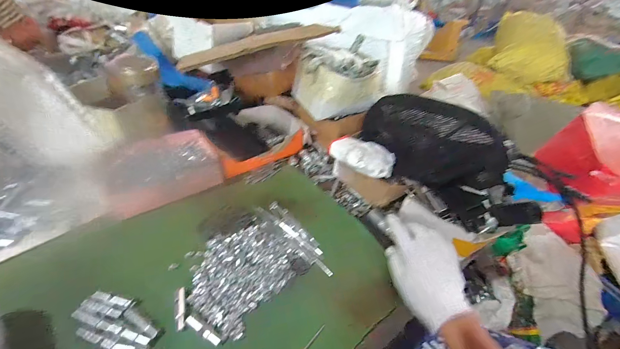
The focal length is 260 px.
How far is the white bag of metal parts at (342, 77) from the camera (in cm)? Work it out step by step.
Edge pixels: (291, 90), (382, 90)
Physical size ≈ 18.0 cm
Apparent size = 382 - 291 = 91 px
Depth = focal length * physical size / apparent size = 260 * 18.0 / 91 = 51.4 cm
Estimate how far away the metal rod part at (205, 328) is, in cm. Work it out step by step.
Edge pixels: (185, 317), (221, 342)
Physical size ≈ 5.2 cm
Apparent size = sqrt((221 - 185)^2 + (342 - 317)^2) = 44 px
Depth = focal length * physical size / apparent size = 260 * 5.2 / 44 = 30.7 cm
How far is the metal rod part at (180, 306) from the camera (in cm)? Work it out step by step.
Edge pixels: (181, 287), (179, 331)
Physical size ≈ 5.5 cm
Apparent size = sqrt((181 - 179)^2 + (331 - 287)^2) = 44 px
Depth = focal length * physical size / apparent size = 260 * 5.5 / 44 = 32.5 cm
